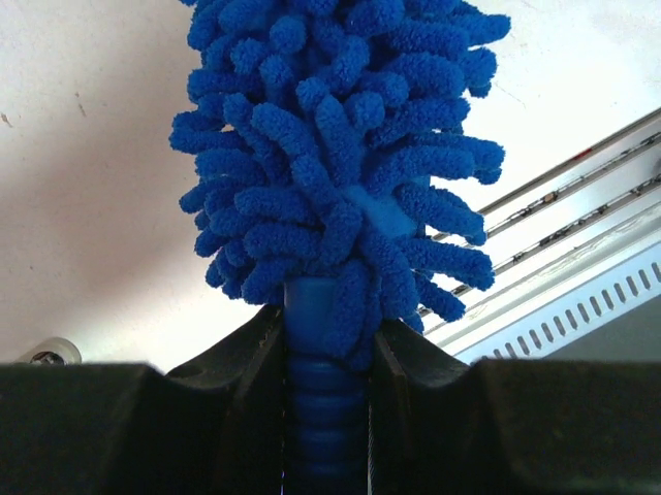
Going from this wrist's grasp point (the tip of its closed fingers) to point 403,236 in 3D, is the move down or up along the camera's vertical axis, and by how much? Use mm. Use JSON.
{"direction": "up", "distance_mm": 21}

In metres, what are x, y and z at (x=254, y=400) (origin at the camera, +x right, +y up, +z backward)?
(-0.012, -0.025, -0.066)

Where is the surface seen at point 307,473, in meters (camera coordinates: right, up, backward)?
(-0.006, -0.059, -0.105)

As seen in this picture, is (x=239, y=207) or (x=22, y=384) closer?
(x=22, y=384)

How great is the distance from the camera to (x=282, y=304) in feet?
0.400

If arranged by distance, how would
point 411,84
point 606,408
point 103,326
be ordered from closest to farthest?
1. point 606,408
2. point 411,84
3. point 103,326

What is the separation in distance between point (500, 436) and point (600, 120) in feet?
1.154

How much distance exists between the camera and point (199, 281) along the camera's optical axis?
1.040 ft

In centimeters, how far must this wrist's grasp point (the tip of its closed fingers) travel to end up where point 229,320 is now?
19.4

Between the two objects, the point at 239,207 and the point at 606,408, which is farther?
the point at 239,207

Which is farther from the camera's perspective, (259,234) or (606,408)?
(259,234)

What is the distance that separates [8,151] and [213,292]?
7.24 inches

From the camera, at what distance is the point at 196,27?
0.370ft

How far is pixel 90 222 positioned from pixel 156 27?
0.501 ft

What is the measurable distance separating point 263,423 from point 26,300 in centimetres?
33.1

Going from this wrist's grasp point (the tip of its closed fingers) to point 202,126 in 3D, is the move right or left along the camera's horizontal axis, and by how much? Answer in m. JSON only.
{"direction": "left", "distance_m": 0.036}

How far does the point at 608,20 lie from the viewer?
29.8 cm

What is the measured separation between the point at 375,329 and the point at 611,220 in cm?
30.5

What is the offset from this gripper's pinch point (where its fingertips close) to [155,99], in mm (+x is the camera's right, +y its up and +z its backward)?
(-128, 127, -148)

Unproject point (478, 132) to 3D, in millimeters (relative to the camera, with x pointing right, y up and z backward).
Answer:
(113, 87, -307)

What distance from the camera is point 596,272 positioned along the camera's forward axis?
0.323 meters

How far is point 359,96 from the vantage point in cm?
9.7

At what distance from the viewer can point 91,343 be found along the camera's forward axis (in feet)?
1.057

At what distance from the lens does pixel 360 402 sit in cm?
10.7

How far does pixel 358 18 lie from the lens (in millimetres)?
97

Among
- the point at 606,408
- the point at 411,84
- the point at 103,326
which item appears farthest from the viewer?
the point at 103,326
